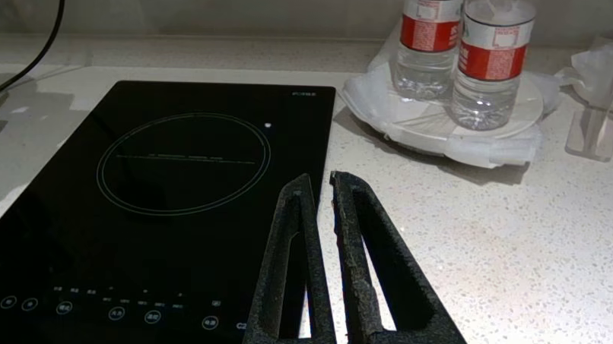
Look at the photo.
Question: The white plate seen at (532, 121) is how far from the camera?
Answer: The range from the camera to the white plate seen at (532, 121) is 51.0 cm.

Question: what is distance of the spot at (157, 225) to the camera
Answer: The distance between the lens and the spot at (157, 225) is 43.8 cm.

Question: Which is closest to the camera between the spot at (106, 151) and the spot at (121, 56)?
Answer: Weighing the spot at (106, 151) against the spot at (121, 56) for camera distance, the nearer is the spot at (106, 151).

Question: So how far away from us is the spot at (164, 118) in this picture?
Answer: Measured from the camera, the spot at (164, 118) is 58.9 cm away.

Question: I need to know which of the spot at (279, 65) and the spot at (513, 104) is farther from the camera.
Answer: As for the spot at (279, 65) and the spot at (513, 104), the farther away is the spot at (279, 65).

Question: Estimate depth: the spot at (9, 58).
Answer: The spot at (9, 58) lies at roughly 71.9 cm from the camera.

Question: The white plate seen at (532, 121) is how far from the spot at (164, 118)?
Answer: From the spot at (164, 118) to the white plate seen at (532, 121) it is 41.1 cm.

